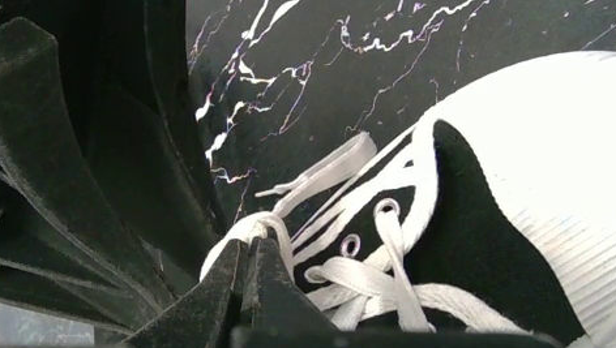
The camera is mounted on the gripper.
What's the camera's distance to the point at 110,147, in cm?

Roughly 18.0 cm from the viewpoint.

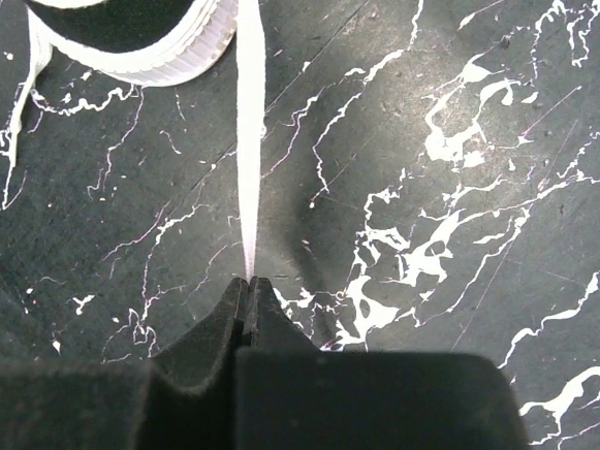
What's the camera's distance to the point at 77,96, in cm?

Roughly 19.9 cm from the viewpoint.

